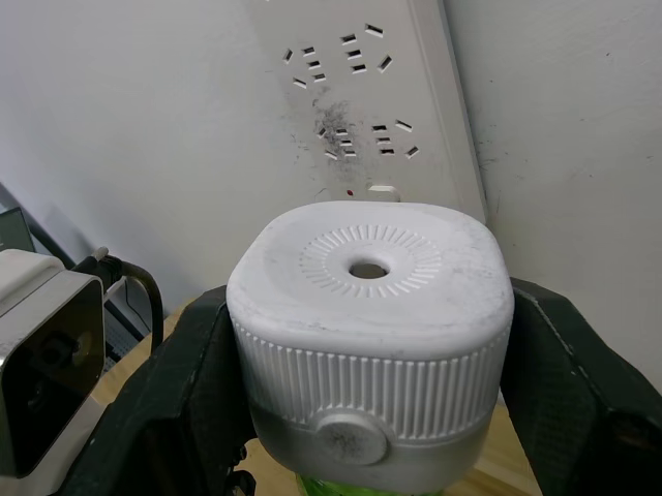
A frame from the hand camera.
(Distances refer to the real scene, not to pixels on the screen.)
Q: Calculate the distance from the point at (340, 109) to the point at (267, 22). Reply in plain English.
A: Somewhere around 0.054 m.
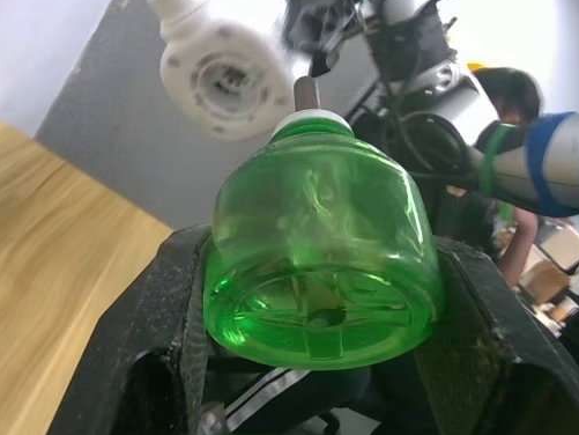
Q: Calculate the distance from the point at (445, 389) to the point at (440, 296). Reply in plain English.
A: Somewhere around 0.016 m.
